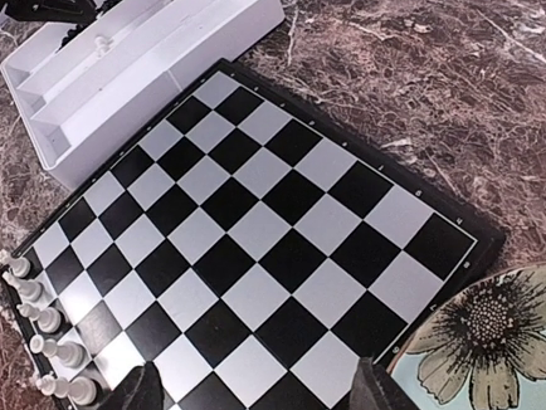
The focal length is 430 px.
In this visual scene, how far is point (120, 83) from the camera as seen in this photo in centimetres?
41.9

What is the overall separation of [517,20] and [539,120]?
0.116 meters

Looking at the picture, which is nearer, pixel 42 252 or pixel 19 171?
pixel 42 252

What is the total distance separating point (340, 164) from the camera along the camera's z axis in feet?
0.941

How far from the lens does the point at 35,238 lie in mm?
334

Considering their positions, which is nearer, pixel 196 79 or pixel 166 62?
pixel 196 79

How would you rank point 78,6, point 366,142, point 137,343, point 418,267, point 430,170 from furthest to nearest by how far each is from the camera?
point 78,6, point 366,142, point 430,170, point 137,343, point 418,267

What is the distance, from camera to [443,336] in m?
0.216

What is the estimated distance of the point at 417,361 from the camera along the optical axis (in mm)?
213

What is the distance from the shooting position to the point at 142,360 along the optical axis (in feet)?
0.838

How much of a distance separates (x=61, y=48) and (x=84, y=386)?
0.425 metres

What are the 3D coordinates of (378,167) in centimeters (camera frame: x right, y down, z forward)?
(6.9, -2.4, 27.7)

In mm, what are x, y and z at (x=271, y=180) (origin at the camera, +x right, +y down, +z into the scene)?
(-1, -17, 295)

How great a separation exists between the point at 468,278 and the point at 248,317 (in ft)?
0.429

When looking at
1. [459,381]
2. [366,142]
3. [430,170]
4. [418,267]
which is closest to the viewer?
[459,381]

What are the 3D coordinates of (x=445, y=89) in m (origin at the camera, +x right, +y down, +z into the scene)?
(0.136, -0.088, 0.311)

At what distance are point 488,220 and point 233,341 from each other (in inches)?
6.95

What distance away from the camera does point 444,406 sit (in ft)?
0.672

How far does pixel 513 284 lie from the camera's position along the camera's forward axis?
214 millimetres

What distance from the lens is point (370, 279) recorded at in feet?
0.802

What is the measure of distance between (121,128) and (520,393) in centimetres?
35.1

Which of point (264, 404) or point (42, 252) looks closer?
point (264, 404)

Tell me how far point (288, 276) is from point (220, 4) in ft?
1.070
